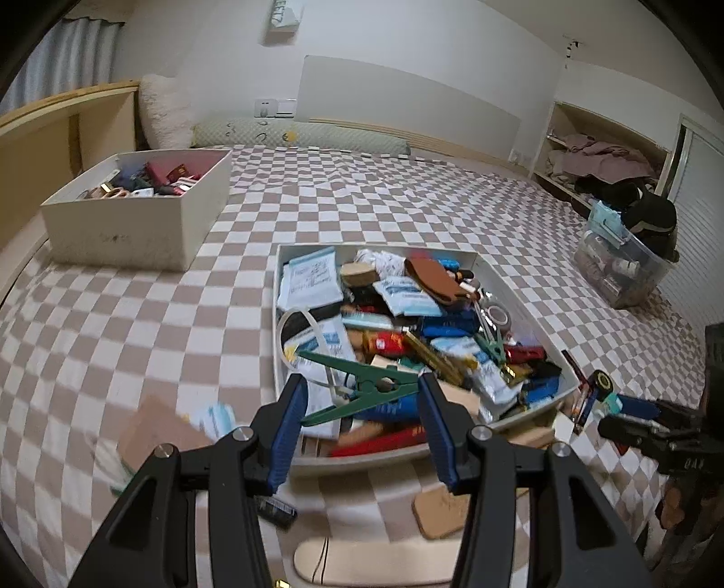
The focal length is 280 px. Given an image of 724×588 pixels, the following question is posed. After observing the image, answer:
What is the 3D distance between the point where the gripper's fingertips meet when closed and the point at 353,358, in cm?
9.8

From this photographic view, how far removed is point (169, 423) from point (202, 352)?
98mm

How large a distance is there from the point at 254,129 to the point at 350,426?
1.07 metres

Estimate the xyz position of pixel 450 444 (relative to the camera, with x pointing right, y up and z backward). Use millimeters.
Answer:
(28, -41, -74)

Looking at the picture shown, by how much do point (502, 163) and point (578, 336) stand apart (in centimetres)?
134.4

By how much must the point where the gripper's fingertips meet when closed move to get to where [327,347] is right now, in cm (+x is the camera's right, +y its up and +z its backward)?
(-2.7, 0.2, -10.8)

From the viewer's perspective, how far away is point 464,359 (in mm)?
248

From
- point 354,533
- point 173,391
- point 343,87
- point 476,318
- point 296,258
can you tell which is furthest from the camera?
point 343,87

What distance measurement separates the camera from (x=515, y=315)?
1.139 feet

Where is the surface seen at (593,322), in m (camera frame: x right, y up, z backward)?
(0.480, -0.026, -0.419)

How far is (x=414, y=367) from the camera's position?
0.24 meters

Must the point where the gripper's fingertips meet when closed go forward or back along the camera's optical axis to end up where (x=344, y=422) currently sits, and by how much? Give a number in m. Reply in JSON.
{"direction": "forward", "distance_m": 0.074}

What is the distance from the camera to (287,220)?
19.07 inches

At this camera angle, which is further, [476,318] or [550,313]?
[550,313]

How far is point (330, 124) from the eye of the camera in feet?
3.14

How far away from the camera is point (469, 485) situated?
63 mm

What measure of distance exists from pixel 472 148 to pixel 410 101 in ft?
1.43

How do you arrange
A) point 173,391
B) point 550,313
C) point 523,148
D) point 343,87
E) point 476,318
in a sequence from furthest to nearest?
point 523,148, point 343,87, point 550,313, point 476,318, point 173,391

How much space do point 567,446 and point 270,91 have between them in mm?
1284

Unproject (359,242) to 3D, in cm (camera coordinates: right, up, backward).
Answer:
(0.1, 11.6, -46.7)

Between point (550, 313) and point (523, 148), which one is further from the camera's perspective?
point (523, 148)

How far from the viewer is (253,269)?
36.9 centimetres

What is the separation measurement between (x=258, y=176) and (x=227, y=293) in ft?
1.54

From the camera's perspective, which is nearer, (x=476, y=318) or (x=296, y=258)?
(x=476, y=318)

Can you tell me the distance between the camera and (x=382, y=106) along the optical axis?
0.99 metres

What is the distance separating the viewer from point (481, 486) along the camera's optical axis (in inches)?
2.17

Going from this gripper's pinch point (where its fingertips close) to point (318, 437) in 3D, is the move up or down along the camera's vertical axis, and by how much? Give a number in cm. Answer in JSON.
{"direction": "down", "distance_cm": 5.4}
